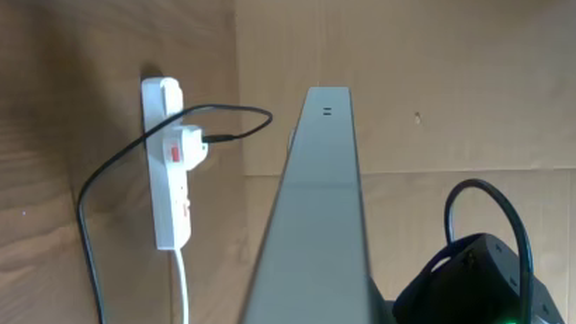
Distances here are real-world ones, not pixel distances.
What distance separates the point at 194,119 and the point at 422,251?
0.55 m

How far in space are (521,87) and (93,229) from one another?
0.78 meters

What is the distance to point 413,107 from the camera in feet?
2.95

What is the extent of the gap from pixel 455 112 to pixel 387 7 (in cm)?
24.8

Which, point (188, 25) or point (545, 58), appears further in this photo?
point (545, 58)

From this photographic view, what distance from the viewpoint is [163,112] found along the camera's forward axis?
20.88 inches

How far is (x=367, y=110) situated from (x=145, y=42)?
50.3 cm

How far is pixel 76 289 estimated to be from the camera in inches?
15.92

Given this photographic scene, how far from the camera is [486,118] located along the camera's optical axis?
873mm

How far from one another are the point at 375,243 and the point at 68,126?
0.71 meters

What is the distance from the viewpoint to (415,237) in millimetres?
944

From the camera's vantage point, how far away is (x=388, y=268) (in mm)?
966

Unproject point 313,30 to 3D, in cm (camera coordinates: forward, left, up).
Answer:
(91.4, -5.3, 26.8)

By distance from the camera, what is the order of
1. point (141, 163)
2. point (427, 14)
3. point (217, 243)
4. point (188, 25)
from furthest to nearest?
point (427, 14) > point (217, 243) > point (188, 25) > point (141, 163)

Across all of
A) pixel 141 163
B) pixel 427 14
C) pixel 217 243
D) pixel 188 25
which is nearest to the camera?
pixel 141 163

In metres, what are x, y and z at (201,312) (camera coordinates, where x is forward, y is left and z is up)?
(0.706, 0.130, -0.227)

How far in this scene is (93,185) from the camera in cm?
43.2

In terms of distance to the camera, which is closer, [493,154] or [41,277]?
[41,277]

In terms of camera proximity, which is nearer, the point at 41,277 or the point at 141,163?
the point at 41,277

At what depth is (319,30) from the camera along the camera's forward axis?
911 millimetres

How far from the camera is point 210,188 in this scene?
75.7cm

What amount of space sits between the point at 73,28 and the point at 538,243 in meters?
0.89

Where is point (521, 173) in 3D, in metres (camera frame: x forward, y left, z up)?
(0.878, -0.462, -0.022)
